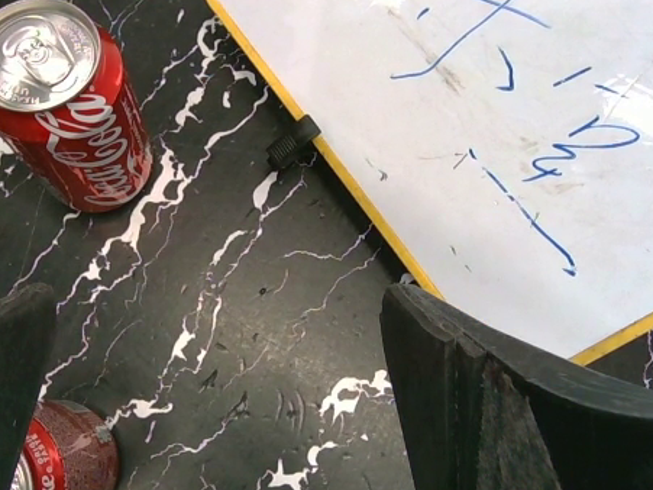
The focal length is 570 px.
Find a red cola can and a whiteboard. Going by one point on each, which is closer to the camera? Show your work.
Red cola can: at (48, 71), depth ≈ 22.9 cm
Whiteboard: at (491, 42), depth ≈ 27.5 cm
Depths: 22.9 < 27.5
Closer: red cola can
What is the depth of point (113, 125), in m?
0.25
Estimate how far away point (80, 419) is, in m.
0.26
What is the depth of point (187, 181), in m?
0.34
